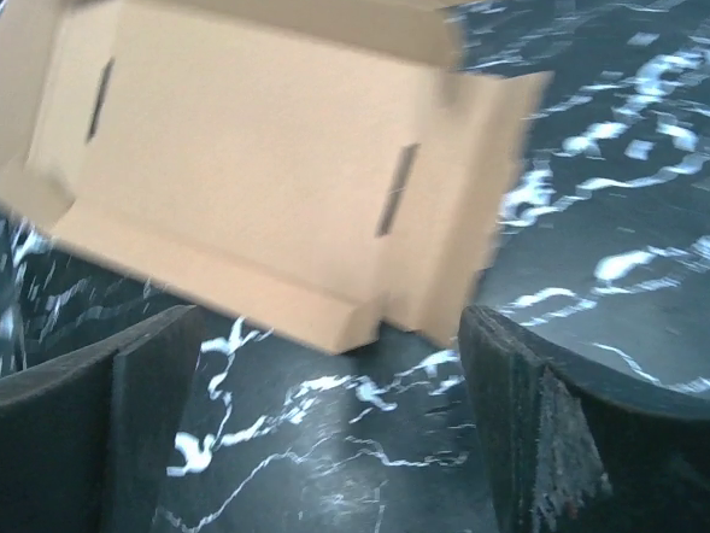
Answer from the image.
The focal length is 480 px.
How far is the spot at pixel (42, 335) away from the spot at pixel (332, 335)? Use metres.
0.19
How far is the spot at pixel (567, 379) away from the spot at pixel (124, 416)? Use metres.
0.09
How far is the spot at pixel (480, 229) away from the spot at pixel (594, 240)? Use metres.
0.07
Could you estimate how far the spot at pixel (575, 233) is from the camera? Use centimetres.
24
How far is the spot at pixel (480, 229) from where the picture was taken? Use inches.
8
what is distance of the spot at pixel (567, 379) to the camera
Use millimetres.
85
